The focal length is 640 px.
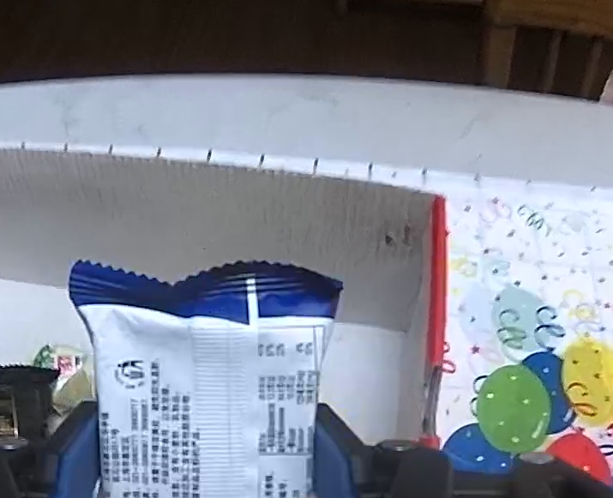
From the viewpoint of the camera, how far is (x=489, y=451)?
313 mm

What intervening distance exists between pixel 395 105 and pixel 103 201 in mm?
266

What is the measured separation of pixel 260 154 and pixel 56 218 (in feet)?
0.564

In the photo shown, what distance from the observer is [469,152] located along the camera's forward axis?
18.14 inches

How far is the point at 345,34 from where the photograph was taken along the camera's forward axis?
6.168ft

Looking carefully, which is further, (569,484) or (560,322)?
(560,322)

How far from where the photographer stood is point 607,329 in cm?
36.1

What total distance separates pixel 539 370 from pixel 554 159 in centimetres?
18.3

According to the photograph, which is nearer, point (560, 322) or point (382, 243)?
point (382, 243)

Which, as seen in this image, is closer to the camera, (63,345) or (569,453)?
(569,453)

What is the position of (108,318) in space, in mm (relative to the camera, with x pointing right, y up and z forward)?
(-42, -15, 132)

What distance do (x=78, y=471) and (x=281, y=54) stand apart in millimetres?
1814

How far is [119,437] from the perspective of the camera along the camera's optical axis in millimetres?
131

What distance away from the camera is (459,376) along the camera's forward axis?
342mm

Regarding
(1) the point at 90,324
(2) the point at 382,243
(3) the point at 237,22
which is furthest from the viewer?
(3) the point at 237,22

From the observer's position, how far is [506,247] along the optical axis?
15.83 inches

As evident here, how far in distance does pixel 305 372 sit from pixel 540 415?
24.1 centimetres

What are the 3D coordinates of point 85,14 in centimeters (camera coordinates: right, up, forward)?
(-74.9, 83.1, 203.4)

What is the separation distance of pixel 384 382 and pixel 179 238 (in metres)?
0.134

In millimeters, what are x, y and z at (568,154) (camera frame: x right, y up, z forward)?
(203, 72, 459)

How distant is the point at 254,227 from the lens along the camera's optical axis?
1.035 ft

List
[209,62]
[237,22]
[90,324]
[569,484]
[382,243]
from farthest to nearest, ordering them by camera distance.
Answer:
[237,22], [209,62], [382,243], [90,324], [569,484]

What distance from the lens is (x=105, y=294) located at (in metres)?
0.134
